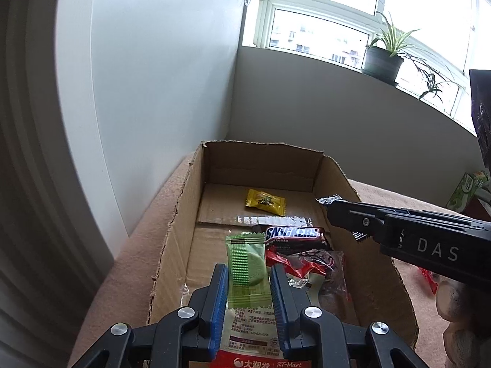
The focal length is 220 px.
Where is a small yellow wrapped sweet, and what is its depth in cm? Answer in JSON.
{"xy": [265, 201], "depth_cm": 25.9}
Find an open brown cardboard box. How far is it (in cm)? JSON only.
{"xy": [177, 226], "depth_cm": 16.4}
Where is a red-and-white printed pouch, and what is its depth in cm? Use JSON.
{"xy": [259, 356], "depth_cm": 11.9}
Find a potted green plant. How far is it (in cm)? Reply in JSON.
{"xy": [386, 57], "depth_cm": 50.0}
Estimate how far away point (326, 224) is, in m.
0.258
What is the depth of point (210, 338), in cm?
7.0
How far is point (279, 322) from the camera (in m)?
0.080
